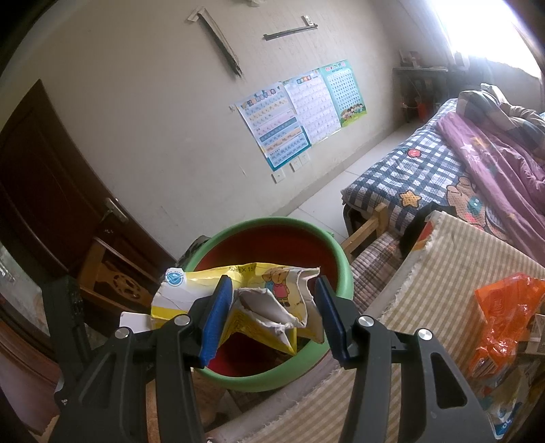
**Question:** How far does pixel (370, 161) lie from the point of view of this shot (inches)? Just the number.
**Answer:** 69.6

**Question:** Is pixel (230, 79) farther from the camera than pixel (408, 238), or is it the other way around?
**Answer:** pixel (230, 79)

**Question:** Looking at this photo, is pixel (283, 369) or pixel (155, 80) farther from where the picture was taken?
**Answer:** pixel (155, 80)

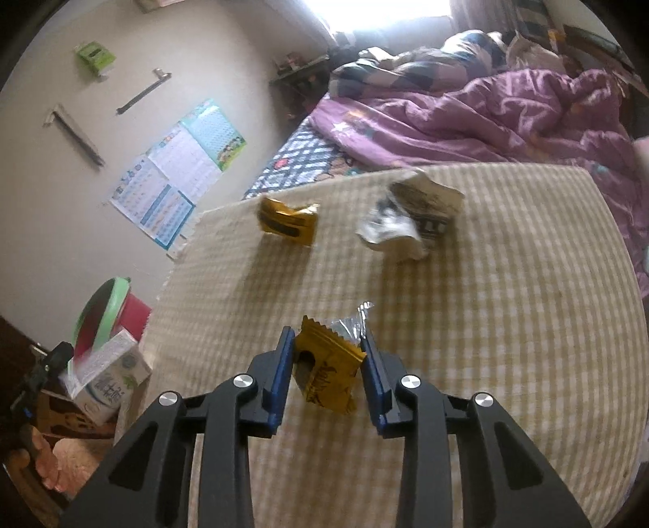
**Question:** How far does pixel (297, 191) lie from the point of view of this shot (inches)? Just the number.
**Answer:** 11.2

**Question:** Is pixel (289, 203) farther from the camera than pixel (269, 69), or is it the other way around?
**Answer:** pixel (269, 69)

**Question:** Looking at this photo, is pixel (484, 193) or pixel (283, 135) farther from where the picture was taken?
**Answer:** pixel (283, 135)

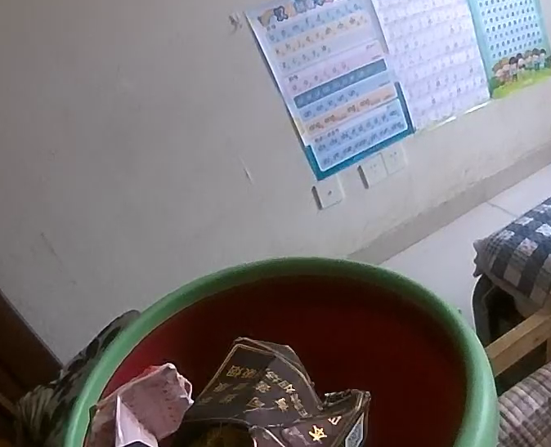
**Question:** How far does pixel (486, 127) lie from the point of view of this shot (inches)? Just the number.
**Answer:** 70.6

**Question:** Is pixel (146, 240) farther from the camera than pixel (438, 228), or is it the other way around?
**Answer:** pixel (438, 228)

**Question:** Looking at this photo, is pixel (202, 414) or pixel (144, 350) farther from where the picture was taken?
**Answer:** pixel (144, 350)

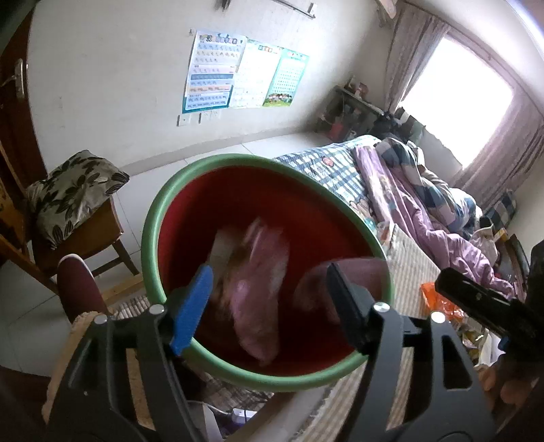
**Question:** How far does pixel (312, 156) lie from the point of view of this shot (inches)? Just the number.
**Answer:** 43.4

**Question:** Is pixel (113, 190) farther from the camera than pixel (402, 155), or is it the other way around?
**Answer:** pixel (402, 155)

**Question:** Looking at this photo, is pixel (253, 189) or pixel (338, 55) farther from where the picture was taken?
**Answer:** pixel (338, 55)

